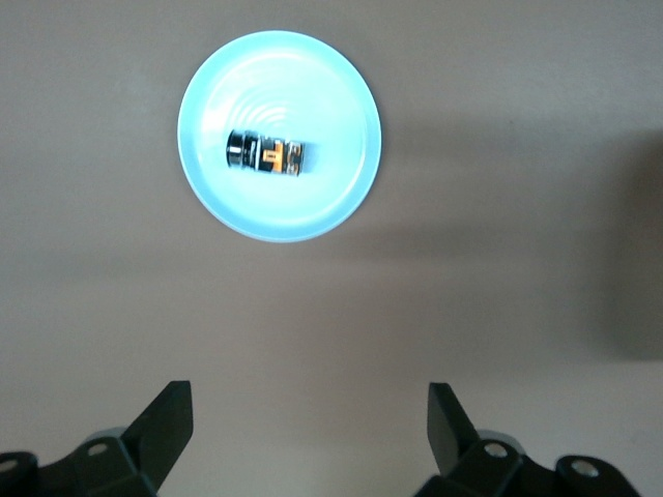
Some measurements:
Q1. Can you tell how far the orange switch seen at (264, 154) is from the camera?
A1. 0.349m.

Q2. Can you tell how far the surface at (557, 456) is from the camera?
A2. 0.498m.

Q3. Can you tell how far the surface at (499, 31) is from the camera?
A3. 0.355m.

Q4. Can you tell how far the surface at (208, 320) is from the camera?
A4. 0.439m.

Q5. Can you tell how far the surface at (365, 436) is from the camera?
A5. 0.487m.

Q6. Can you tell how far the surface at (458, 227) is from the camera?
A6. 0.409m.

